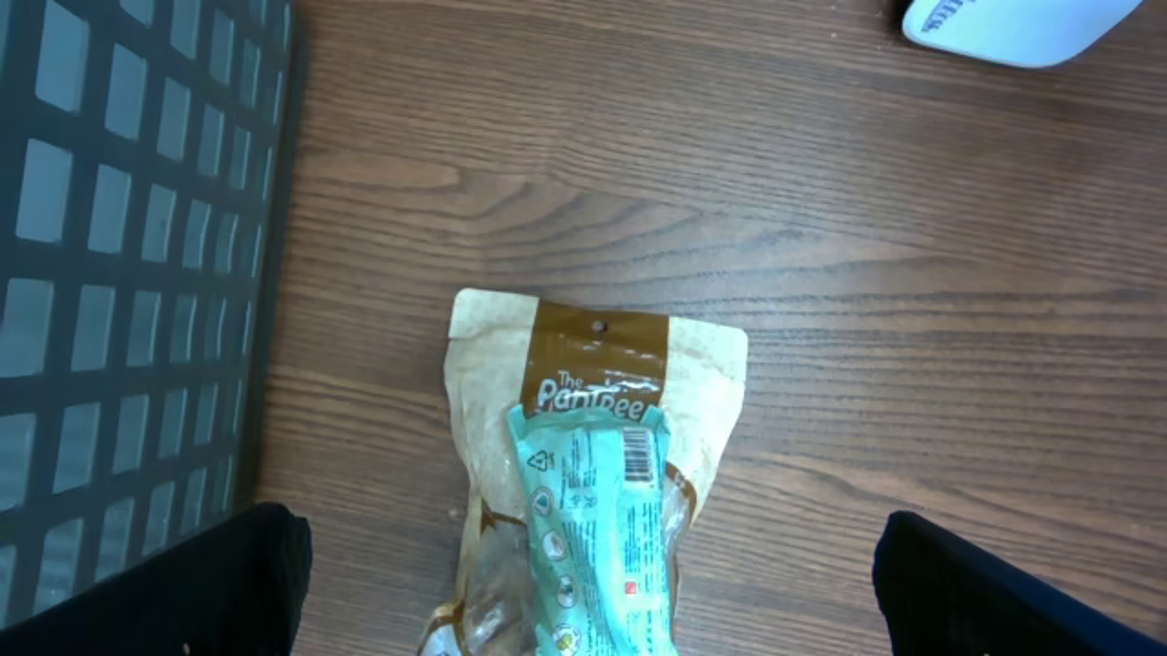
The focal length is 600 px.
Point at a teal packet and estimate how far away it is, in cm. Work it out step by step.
Position in the image: (589, 452)
Opposite edges: (527, 532), (662, 528)
Span in pixels = sqrt((662 - 527)^2 + (532 - 528)^2) = 135 px
True span ≈ 6.1 cm
Depth = focal length * true span / span in pixels = 600 * 6.1 / 135 = 27.1 cm
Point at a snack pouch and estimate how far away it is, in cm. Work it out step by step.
Position in the image: (606, 374)
Opposite edges: (468, 474), (706, 495)
Span in pixels = sqrt((706 - 468)^2 + (495 - 474)^2) = 239 px
True span ≈ 12.1 cm
Depth = focal length * true span / span in pixels = 600 * 12.1 / 239 = 30.4 cm
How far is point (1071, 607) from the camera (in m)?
0.06
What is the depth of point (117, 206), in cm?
18.0
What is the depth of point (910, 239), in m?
0.31
